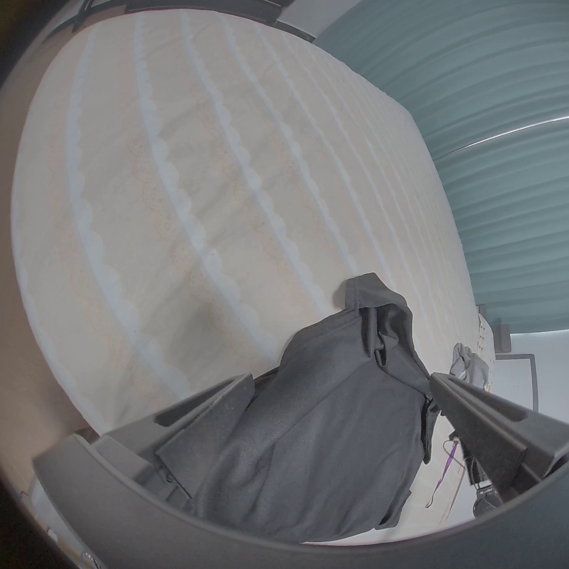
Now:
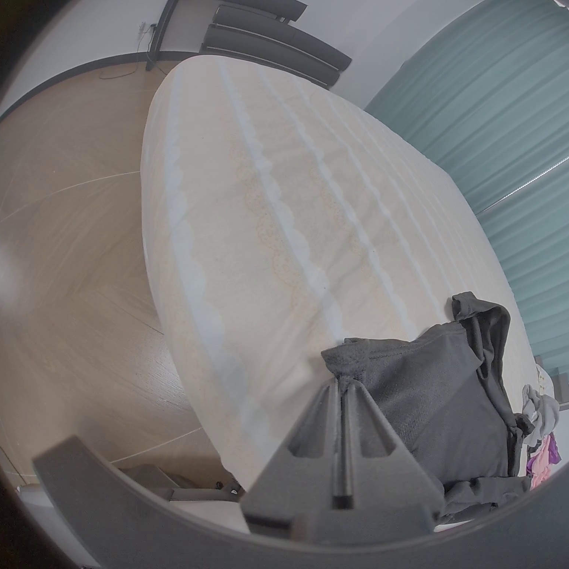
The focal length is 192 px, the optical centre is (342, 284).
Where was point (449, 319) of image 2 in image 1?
[337, 309]
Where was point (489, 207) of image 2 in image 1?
[452, 152]
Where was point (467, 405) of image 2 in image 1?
[355, 395]
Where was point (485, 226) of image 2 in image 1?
[443, 172]
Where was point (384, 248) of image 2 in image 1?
[233, 241]
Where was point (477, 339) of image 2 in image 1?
[370, 332]
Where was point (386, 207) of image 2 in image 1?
[257, 174]
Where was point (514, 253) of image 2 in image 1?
[472, 203]
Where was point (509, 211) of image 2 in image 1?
[473, 160]
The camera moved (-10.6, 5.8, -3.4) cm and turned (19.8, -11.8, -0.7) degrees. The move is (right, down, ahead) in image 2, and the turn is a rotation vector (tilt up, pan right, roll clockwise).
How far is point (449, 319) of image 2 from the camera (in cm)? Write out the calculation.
Same point in image 1: (337, 309)
Lens distortion: too large to triangulate
Depth by eye ≈ 23.9 cm
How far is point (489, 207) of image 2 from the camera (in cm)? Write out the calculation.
Same point in image 1: (452, 152)
Lens distortion: too large to triangulate
Depth by eye ≈ 121.3 cm
